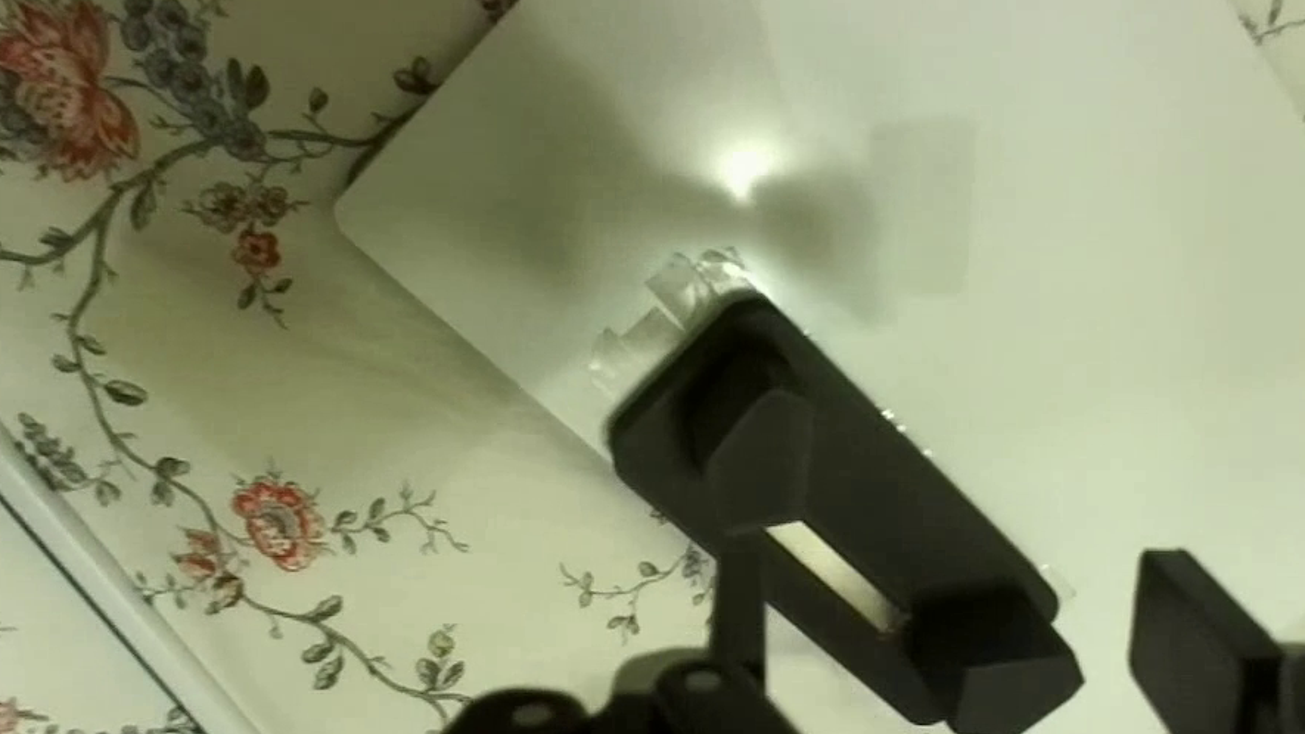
Query: How long is it, the black handle at pixel column 845, row 528 (centimeters)? Tell me briefly.
Result: The longest side of the black handle at pixel column 845, row 528 is approximately 14.8 centimeters.
Query: Quick one: is the black handle at pixel column 845, row 528 under 14 centimeters wide?
Result: yes
